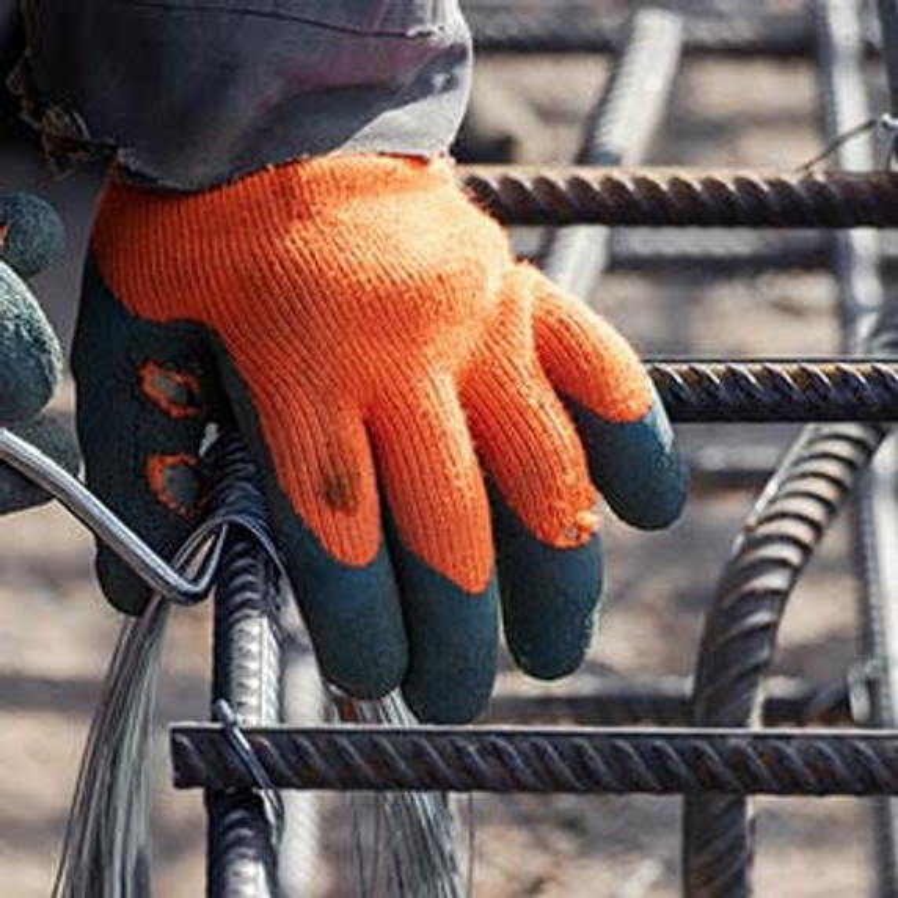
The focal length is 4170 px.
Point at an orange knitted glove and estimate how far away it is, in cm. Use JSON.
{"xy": [372, 412], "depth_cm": 115.9}
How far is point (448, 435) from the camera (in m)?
1.15
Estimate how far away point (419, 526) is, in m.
1.14
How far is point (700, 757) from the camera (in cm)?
110.2
